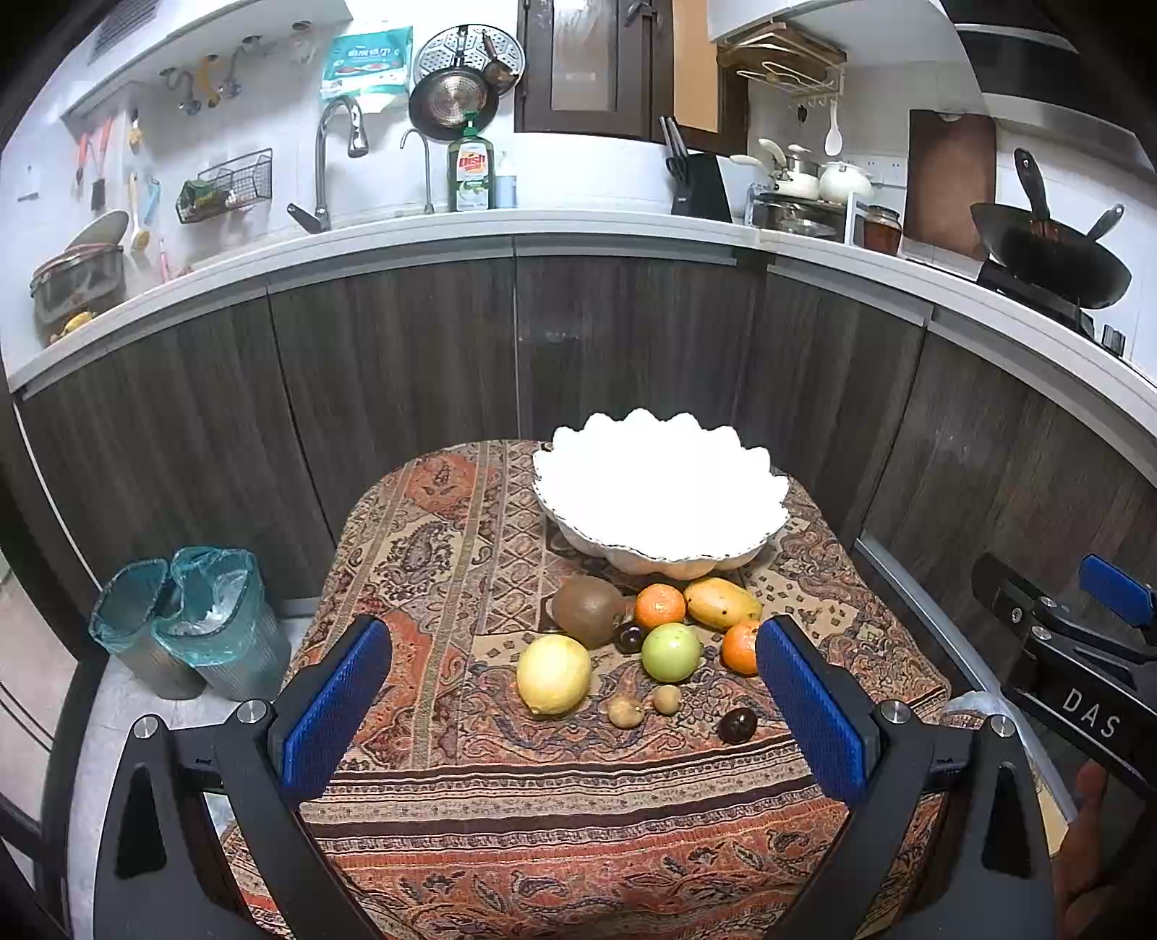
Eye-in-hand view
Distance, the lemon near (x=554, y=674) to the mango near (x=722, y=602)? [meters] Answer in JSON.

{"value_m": 0.165}

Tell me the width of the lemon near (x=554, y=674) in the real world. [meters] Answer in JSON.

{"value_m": 0.054}

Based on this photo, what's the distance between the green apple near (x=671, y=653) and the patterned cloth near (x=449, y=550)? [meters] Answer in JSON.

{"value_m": 0.257}

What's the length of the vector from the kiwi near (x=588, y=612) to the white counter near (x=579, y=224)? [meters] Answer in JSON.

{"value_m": 0.549}

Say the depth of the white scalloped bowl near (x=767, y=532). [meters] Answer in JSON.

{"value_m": 0.408}

